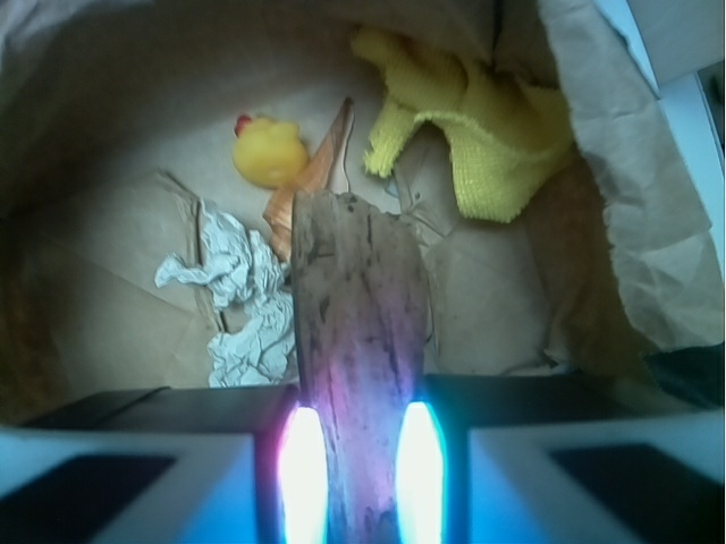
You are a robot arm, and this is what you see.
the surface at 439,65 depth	13.2 centimeters.
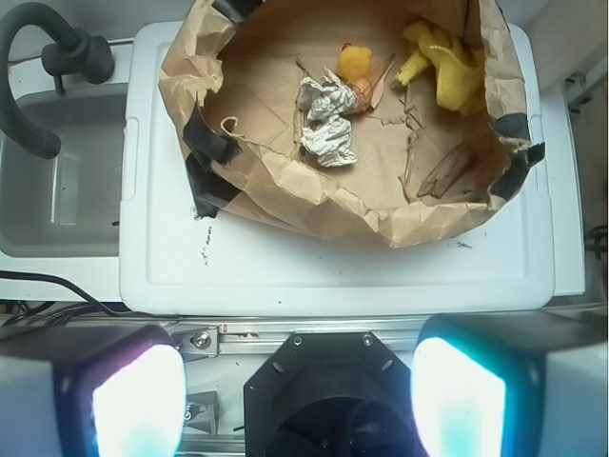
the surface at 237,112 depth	30.4 centimeters.
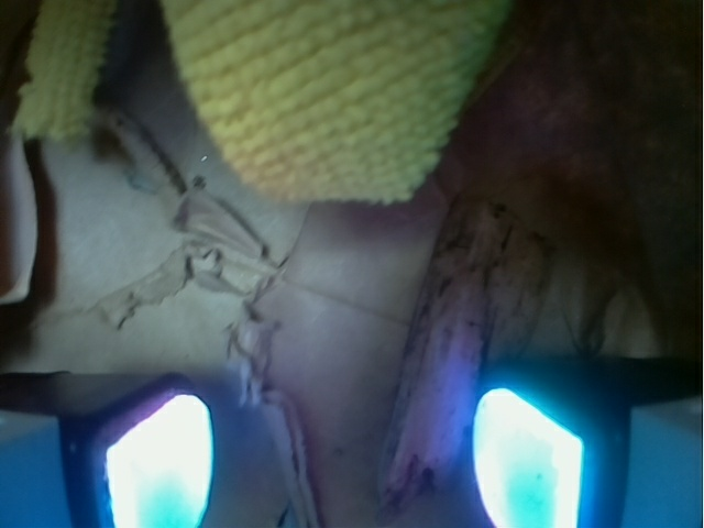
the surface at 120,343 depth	7.7 centimeters.
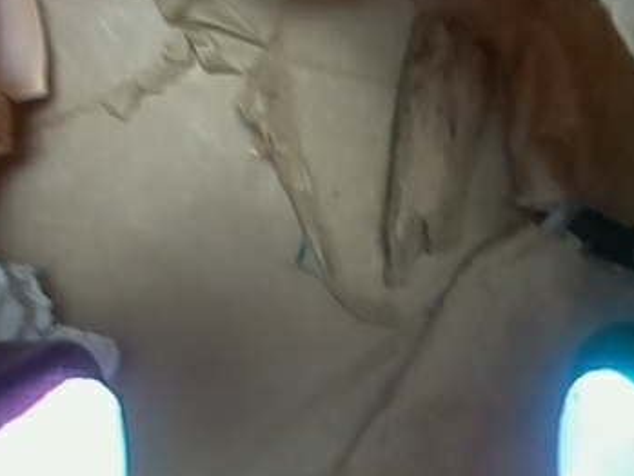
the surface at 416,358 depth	16.0 centimeters.
